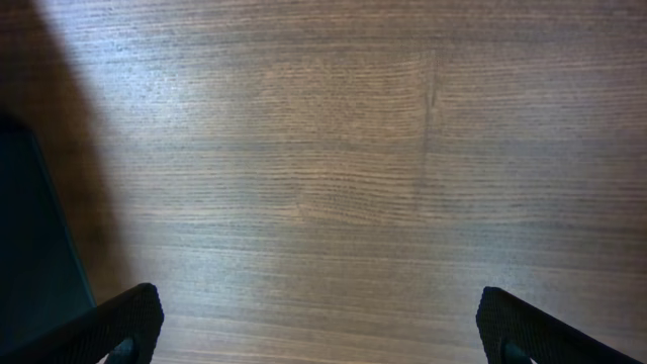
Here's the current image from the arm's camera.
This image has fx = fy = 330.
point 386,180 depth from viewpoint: 19.9cm
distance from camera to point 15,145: 20.4cm
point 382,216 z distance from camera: 20.8cm
